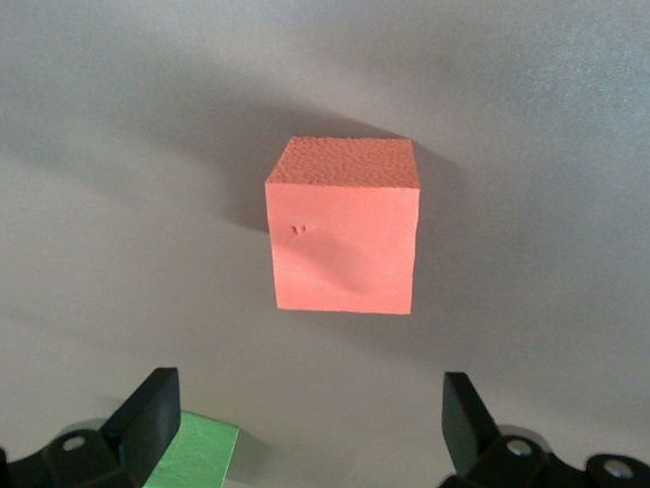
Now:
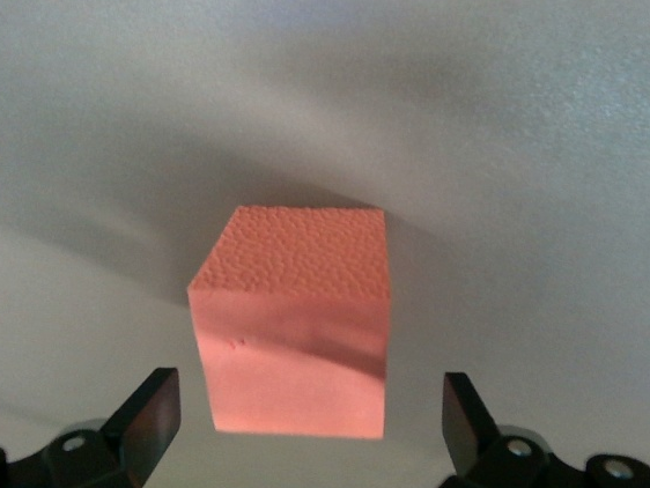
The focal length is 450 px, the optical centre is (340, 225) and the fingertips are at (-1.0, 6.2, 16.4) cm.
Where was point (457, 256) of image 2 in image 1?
[471, 180]
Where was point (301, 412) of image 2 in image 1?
[346, 290]
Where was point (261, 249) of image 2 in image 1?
[316, 161]
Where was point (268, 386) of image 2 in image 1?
[322, 265]
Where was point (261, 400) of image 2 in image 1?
[316, 278]
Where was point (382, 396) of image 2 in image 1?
[410, 275]
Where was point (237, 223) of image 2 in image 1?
[294, 147]
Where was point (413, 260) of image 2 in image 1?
[434, 183]
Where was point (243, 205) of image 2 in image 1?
[296, 136]
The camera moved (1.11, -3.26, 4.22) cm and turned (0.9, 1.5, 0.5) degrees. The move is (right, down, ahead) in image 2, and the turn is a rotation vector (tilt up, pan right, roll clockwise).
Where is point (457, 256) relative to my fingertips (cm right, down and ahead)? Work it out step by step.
In image 1: (471, 180)
Lens distortion: small
Without the rotation = (471, 180) rotated by (-0.9, -1.5, -0.5) degrees = (458, 186)
Disparity in y = 186 - 256 = -70 px
Pixels from centre = 186 - 225 = -39 px
Depth = (focal length × move down - pixels from centre × move ahead) / disparity = (450 × (-3.26) - (-39) × 4.22) / (-70) = (-1467 - (-164.58)) / (-70) = -1302.42 / (-70) = 18.6 cm
Right of the camera = (x - centre x) × depth / focal length = (457 - 340) × 18.6 / 450 = 4.8 cm
Down from the camera = (y - centre y) × depth / focal length = (256 - 225) × 18.6 / 450 = 1.3 cm
From the fingertips = (right, down, depth) - fingertips = (4.8, 1.3, 18.6) - (-1.0, 6.2, 16.4) = (5.8, -4.9, 2.2) cm
Between the fingers? no
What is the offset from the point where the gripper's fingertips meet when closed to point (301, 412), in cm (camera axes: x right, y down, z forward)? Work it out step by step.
In image 1: (346, 290)
Lens distortion: small
Without the rotation = (346, 290) rotated by (-0.9, -1.5, -0.5) degrees = (335, 297)
Disparity in y = 297 - 412 = -115 px
Pixels from centre = 297 - 225 = 72 px
Depth = (focal length × move down - pixels from centre × move ahead) / disparity = (450 × (-3.26) - 72 × 4.22) / (-115) = (-1467 - 303.84) / (-115) = -1770.84 / (-115) = 15.4 cm
Right of the camera = (x - centre x) × depth / focal length = (301 - 340) × 15.4 / 450 = -1.3 cm
Down from the camera = (y - centre y) × depth / focal length = (412 - 225) × 15.4 / 450 = 6.4 cm
From the fingertips = (right, down, depth) - fingertips = (-1.3, 6.4, 15.4) - (-1.0, 6.2, 16.4) = (-0.3, 0.2, -1.0) cm
Between the fingers? yes
